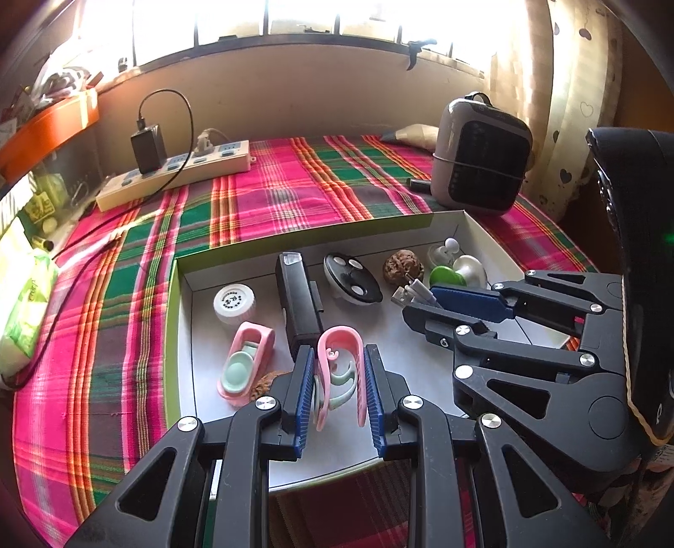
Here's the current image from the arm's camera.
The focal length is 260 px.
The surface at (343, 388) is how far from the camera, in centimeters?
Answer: 11 centimeters
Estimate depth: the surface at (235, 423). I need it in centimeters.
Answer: 7 centimeters
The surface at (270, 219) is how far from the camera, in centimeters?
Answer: 24 centimeters
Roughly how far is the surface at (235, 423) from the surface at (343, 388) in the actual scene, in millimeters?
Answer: 57 millimeters
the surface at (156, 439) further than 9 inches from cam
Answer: No
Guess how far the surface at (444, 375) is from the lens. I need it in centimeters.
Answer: 14 centimeters
